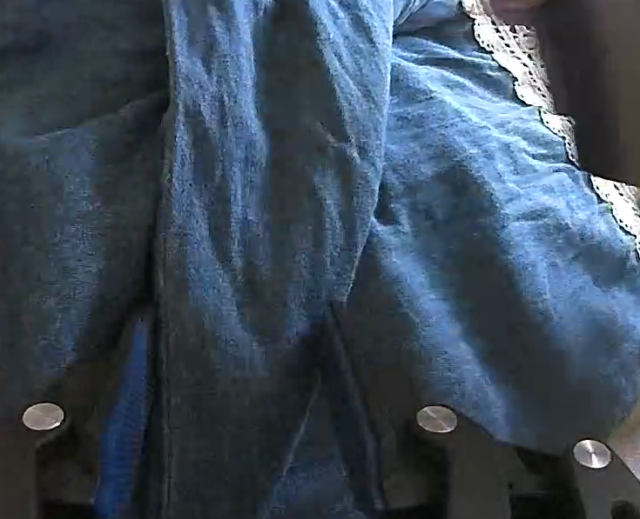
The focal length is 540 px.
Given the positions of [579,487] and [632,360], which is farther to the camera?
[632,360]

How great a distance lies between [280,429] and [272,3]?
0.136 m

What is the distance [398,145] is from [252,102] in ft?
0.175

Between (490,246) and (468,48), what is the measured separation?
0.126 meters

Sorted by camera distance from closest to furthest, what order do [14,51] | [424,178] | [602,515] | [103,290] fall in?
[602,515]
[103,290]
[14,51]
[424,178]

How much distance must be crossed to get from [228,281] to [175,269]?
0.013 metres

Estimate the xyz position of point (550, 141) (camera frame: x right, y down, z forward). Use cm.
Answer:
(10.7, -5.0, 22.4)

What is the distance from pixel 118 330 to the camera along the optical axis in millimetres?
107

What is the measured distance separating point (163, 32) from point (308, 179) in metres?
0.073

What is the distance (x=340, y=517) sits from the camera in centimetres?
11.9

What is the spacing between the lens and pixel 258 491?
0.111 m

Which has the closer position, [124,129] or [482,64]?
[124,129]

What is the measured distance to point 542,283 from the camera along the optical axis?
0.569 ft

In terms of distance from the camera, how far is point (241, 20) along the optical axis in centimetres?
15.3

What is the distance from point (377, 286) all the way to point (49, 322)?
3.26 inches

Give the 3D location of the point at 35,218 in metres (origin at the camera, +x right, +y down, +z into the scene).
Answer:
(-0.062, -0.008, 0.106)

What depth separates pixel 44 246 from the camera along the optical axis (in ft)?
0.341

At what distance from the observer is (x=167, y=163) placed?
11.9cm

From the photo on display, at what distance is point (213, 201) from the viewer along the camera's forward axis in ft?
0.408

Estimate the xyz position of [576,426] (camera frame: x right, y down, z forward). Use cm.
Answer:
(8.7, 5.8, 15.9)

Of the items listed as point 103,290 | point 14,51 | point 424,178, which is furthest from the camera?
point 424,178

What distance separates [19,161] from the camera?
111 millimetres

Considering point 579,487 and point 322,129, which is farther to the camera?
point 322,129
